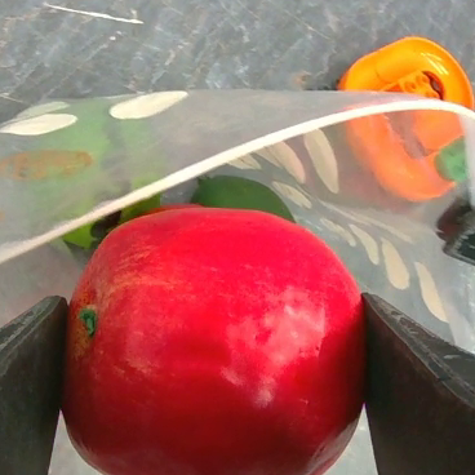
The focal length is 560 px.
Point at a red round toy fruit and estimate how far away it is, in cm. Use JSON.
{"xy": [213, 380], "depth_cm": 10.9}
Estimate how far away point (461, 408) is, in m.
0.08
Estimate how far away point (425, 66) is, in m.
0.47
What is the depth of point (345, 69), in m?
0.48
